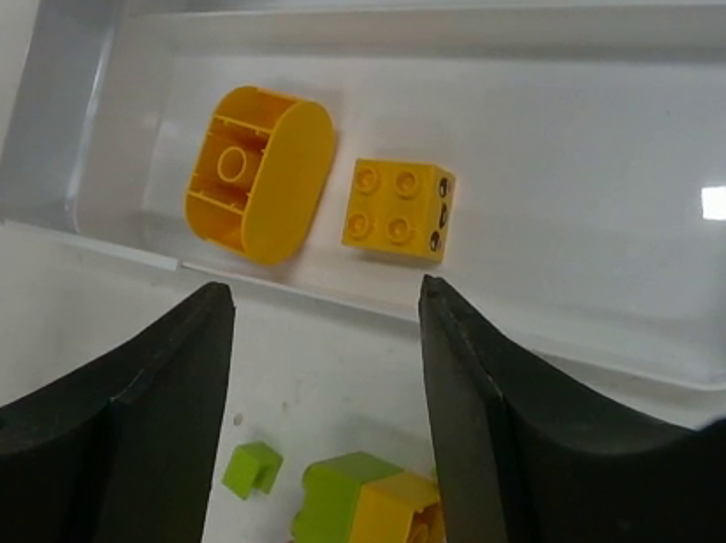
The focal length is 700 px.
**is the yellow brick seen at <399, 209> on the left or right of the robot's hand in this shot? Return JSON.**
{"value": "right"}

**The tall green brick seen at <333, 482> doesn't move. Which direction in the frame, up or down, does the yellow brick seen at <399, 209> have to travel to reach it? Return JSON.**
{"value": "down"}

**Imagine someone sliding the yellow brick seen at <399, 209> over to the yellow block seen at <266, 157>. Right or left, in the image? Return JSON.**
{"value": "left"}

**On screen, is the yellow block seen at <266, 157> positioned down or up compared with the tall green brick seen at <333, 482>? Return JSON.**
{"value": "up"}

